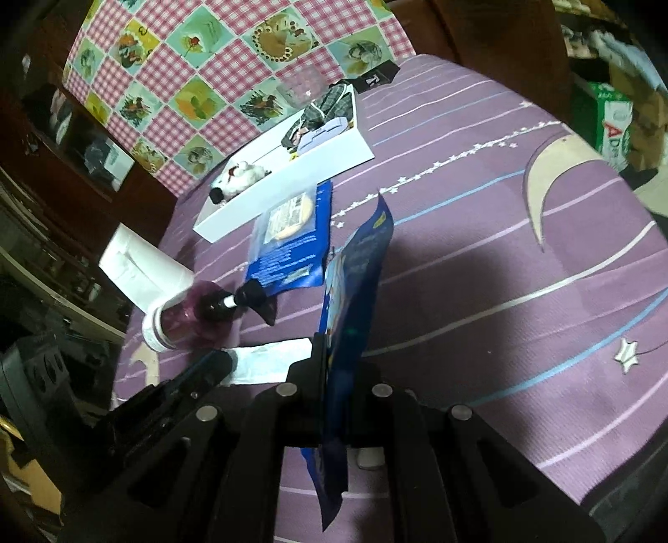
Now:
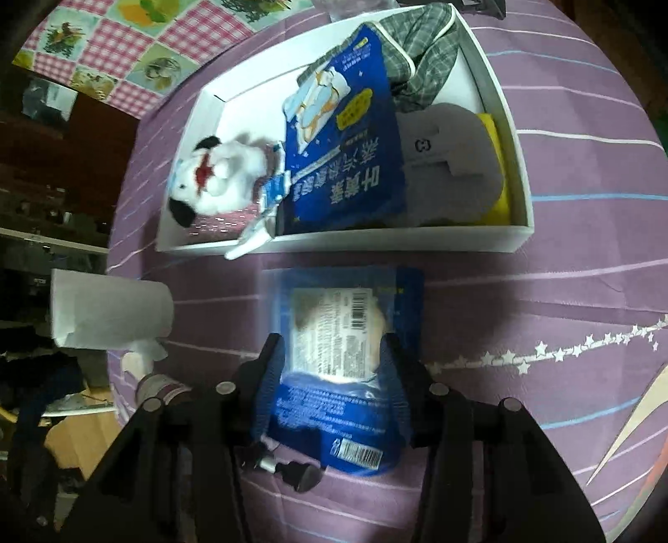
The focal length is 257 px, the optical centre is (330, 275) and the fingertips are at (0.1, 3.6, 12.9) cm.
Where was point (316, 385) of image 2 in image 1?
[275, 246]
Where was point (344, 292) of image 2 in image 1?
[293, 199]
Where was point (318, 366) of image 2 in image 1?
[277, 231]
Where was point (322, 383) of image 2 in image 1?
[278, 242]
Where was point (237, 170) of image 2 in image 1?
[249, 168]
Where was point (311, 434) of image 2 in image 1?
[270, 286]
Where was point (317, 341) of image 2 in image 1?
[278, 220]
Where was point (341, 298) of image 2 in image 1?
[291, 201]
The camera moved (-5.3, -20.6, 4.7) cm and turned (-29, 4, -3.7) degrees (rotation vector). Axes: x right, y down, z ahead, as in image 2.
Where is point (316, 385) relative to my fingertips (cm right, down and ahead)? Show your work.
Same point in image 1: (275, 246)
Lens distortion: small
Without the rotation = (275, 246) rotated by (29, -4, 3.7) degrees = (248, 84)
Shift in y = 84 - 385 = -301 px
Pixels from centre = 84 - 275 = -191 px
Depth = (focal length * move down - pixels from centre * move ahead) / shift = (257 * (-20.6) - (-191) * 4.7) / (-301) = (-5294.2 - (-897.7)) / (-301) = -4396.5 / (-301) = 14.6 cm
Right of the camera ≈ -0.9 cm
Down from the camera ≈ 6.7 cm
From the fingertips = (right, down, depth) - fingertips = (-0.9, 6.7, 14.6) - (0.1, 3.6, 12.9) = (-1.0, 3.1, 1.7) cm
Is that point where the fingertips would close? no
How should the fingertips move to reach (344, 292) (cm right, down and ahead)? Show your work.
Same point in image 1: (293, 199)
Lens distortion: small
Without the rotation = (293, 199) rotated by (29, -4, 3.7) degrees = (269, 6)
Shift in y = 6 - 292 = -286 px
Pixels from centre = 6 - 275 = -269 px
Depth = (focal length * move down - pixels from centre * move ahead) / shift = (257 * (-20.6) - (-269) * 4.7) / (-286) = (-5294.2 - (-1264.3)) / (-286) = -4029.9 / (-286) = 14.1 cm
Right of the camera = (x - centre x) * depth / focal length = (344 - 330) * 14.1 / 257 = 0.8 cm
Down from the camera = (y - centre y) * depth / focal length = (292 - 275) * 14.1 / 257 = 0.9 cm
From the fingertips = (right, down, depth) - fingertips = (0.8, 0.9, 14.1) - (0.1, 3.6, 12.9) = (0.7, -2.7, 1.2) cm
Is that point where the fingertips would close? no
